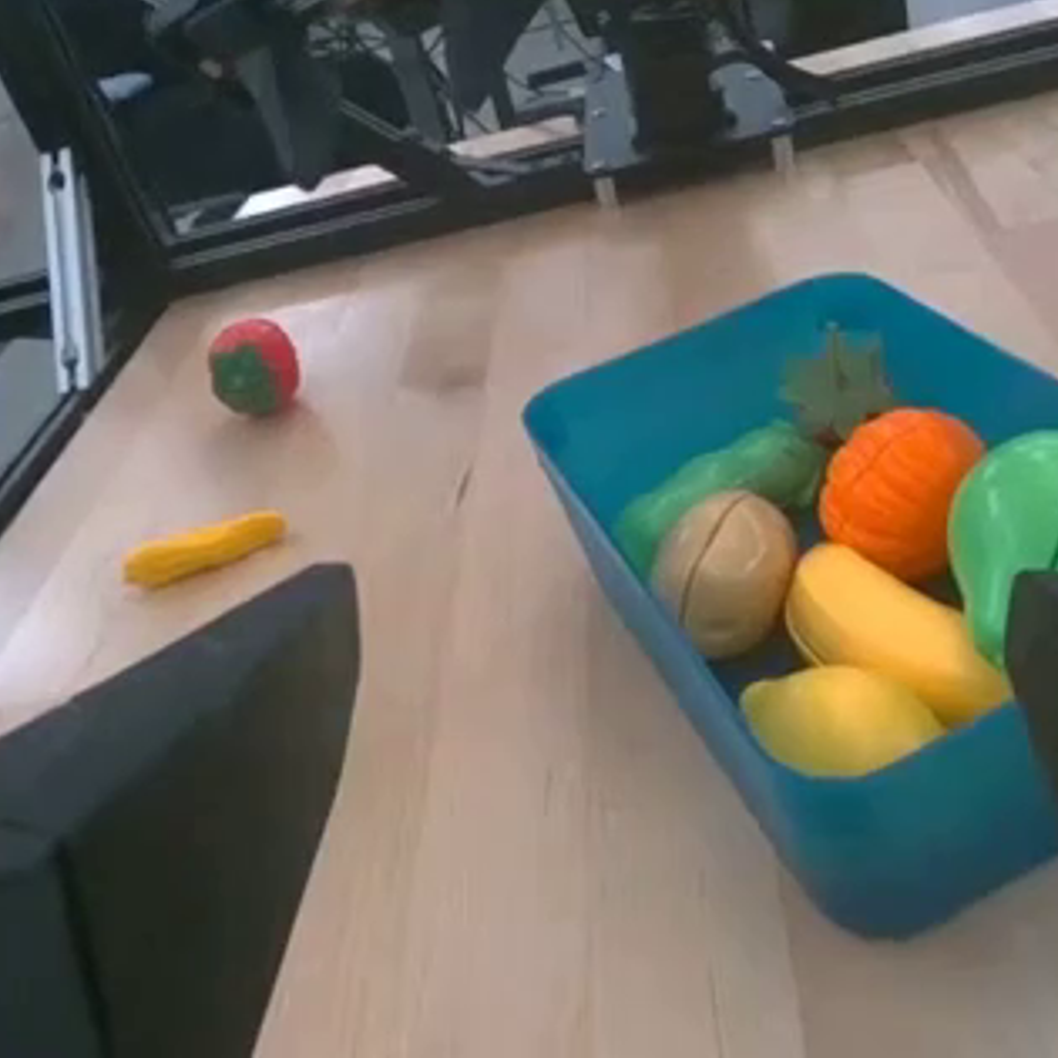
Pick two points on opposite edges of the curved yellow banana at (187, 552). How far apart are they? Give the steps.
Physical size ≈ 6.7 cm
Edge pixels: (124, 574), (283, 521)
Apparent size = √((283 - 124)² + (574 - 521)²) = 168 px
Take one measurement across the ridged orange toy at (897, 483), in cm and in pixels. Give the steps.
Physical size ≈ 4.6 cm
Edge pixels: (873, 558), (921, 411)
Apparent size = √((921 - 873)² + (558 - 411)²) = 155 px
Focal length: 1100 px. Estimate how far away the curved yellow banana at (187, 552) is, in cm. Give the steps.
Distance from the camera = focal length × physical size / apparent size = 1100 × 6.7 / 168 = 43.9 cm
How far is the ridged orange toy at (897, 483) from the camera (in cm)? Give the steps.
Distance from the camera = focal length × physical size / apparent size = 1100 × 4.6 / 155 = 32.6 cm
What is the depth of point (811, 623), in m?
0.301
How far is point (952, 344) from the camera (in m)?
0.329
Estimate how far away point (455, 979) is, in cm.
26.9
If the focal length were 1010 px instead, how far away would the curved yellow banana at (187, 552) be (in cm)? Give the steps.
Distance from the camera = focal length × physical size / apparent size = 1010 × 6.7 / 168 = 40.3 cm
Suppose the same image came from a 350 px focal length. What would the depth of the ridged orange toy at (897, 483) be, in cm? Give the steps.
Distance from the camera = focal length × physical size / apparent size = 350 × 4.6 / 155 = 10.4 cm
